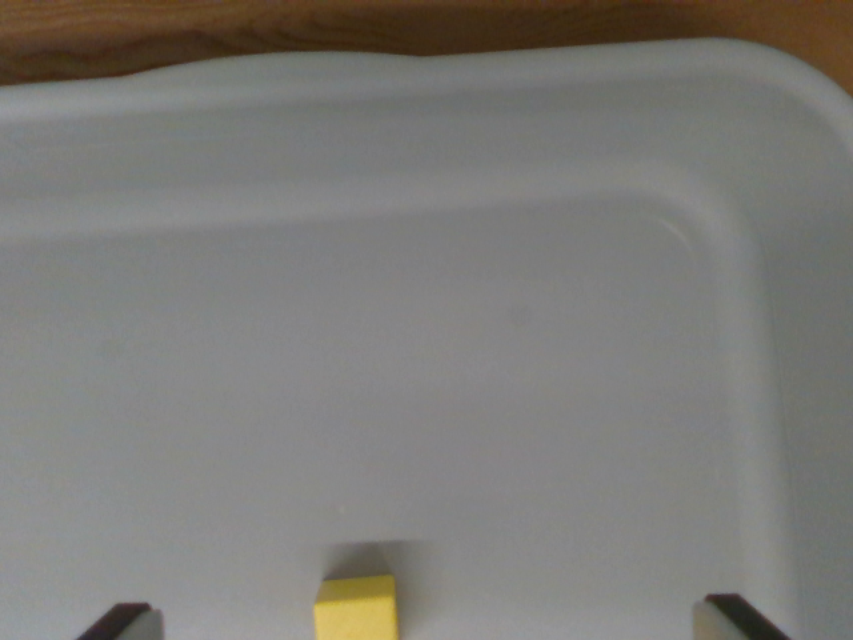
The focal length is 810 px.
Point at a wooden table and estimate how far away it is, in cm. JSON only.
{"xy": [200, 34], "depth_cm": 49.8}
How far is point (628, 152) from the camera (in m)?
0.489
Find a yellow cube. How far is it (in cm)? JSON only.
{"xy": [357, 608], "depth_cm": 45.2}
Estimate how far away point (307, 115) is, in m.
0.410
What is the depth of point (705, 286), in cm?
50.4
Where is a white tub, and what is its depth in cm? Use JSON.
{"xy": [745, 160], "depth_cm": 45.4}
